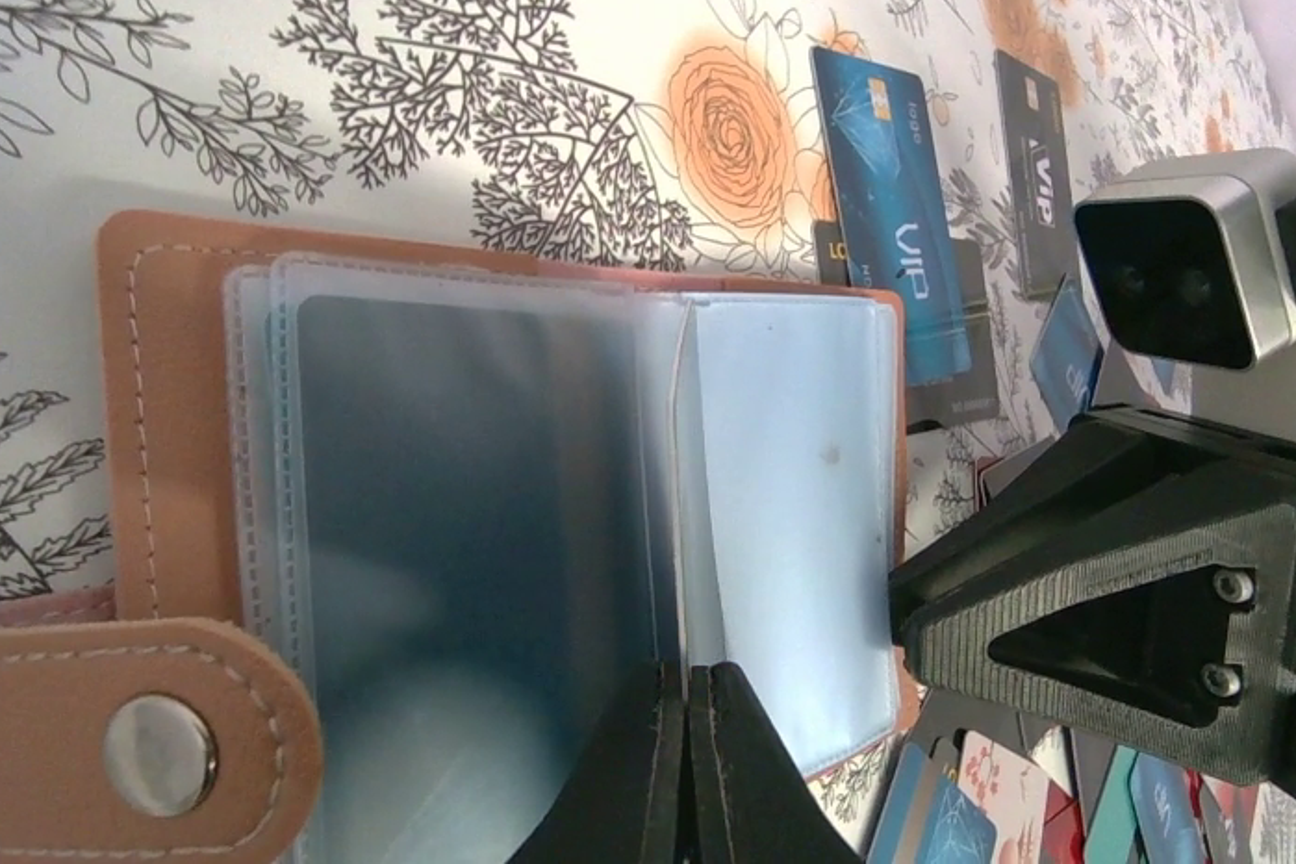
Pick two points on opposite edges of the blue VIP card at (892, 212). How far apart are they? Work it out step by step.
Actual size: about 8.6 cm
Edges: (864, 60), (924, 383)
Size in pixels = sqrt((924 - 864)^2 + (383 - 60)^2) = 329 px
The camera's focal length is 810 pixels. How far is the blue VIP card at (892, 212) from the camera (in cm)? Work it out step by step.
Depth = focal length * actual size / size in pixels = 810 * 8.6 / 329 = 21.2 cm
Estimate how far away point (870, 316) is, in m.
0.169
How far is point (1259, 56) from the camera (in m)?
0.592
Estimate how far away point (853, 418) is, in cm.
16.6
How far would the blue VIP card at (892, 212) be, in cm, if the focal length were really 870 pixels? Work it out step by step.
Depth = focal length * actual size / size in pixels = 870 * 8.6 / 329 = 22.7 cm
